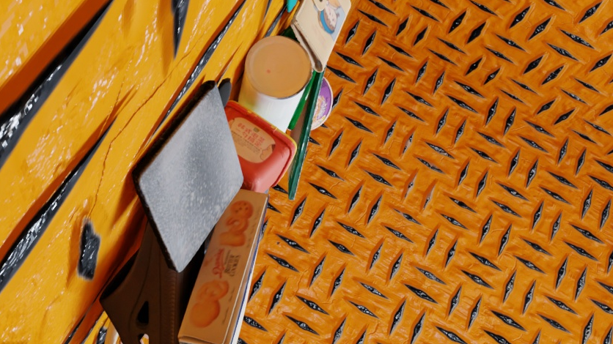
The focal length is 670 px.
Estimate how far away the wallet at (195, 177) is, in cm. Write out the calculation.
Opposite edges: (226, 87), (176, 271)
Actual size: about 14.6 cm
Size in pixels = sqrt((226 - 176)^2 + (271 - 87)^2) = 191 px
Depth = focal length * actual size / size in pixels = 670 * 14.6 / 191 = 51.2 cm
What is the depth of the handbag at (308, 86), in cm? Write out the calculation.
Opposite edges: (285, 29), (293, 128)
Actual size: about 13.0 cm
Size in pixels = sqrt((293 - 285)^2 + (128 - 29)^2) = 99 px
Depth = focal length * actual size / size in pixels = 670 * 13.0 / 99 = 88.0 cm
